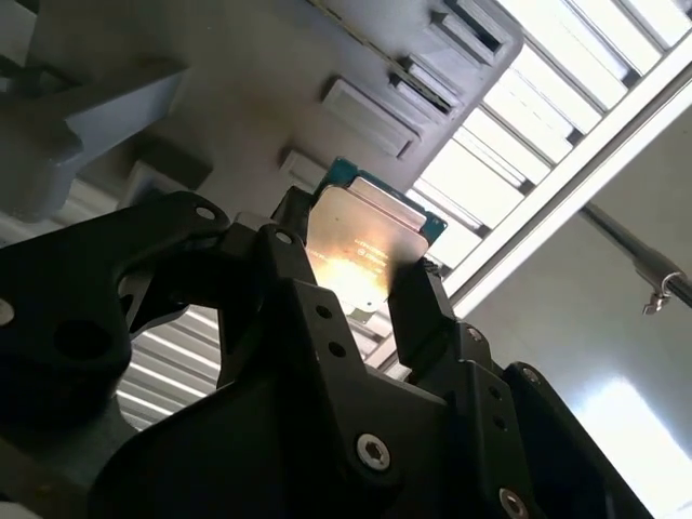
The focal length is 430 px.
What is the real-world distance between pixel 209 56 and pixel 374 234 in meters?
0.160

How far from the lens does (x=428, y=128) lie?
24.9 centimetres

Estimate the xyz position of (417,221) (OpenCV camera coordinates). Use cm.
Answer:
(2.4, -1.2, 13.9)

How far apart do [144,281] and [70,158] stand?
61mm

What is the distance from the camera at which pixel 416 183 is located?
10.83 inches

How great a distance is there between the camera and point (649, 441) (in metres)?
1.695

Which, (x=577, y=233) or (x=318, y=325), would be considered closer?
(x=318, y=325)

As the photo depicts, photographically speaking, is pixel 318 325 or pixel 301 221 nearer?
pixel 318 325

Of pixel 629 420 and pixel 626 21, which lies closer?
pixel 626 21

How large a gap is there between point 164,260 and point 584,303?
57.93 inches

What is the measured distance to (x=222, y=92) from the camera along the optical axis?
0.238 meters

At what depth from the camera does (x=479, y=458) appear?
7.1 cm

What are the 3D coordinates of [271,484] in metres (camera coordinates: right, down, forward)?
(-0.010, 0.032, 0.061)

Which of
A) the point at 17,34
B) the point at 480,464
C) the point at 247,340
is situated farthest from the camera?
the point at 17,34

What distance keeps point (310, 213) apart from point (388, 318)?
213 mm

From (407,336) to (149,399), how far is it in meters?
0.329

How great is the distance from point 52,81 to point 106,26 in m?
0.042

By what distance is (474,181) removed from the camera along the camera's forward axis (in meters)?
0.275

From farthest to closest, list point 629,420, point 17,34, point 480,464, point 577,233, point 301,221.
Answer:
point 629,420 > point 577,233 > point 17,34 > point 301,221 > point 480,464

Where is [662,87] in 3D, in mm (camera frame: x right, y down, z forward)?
(184, -99, 245)

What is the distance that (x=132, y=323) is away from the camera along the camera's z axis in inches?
3.55

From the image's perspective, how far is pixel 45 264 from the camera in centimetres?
7.0

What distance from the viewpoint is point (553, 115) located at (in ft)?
0.833
